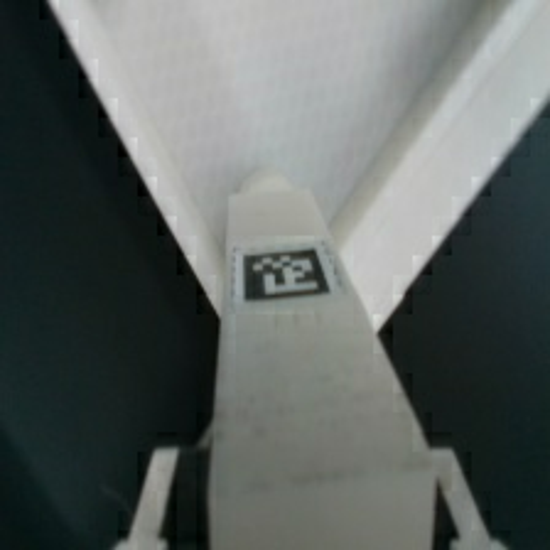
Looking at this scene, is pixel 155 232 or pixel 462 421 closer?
pixel 155 232

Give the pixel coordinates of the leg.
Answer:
(290, 344)

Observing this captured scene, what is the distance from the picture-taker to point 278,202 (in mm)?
137

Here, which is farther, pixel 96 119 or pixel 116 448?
pixel 116 448

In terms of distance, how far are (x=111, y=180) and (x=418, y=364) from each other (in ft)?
0.519

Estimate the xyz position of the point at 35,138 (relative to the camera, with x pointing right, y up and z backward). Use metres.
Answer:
(-0.106, 0.032, -0.170)

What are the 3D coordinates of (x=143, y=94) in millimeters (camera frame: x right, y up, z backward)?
(-59, 43, -170)

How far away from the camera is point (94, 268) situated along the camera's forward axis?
0.180m

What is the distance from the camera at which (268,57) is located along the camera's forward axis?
172 mm

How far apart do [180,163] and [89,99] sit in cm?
4.1

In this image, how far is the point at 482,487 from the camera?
0.216 m

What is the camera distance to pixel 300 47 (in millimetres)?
172

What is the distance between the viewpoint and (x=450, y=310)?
0.199 metres

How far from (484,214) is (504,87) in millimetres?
47

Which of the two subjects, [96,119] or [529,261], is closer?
[96,119]

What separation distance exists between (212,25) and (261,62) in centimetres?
2.3

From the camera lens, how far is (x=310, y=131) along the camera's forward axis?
17.8cm

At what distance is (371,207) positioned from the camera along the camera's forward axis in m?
0.161
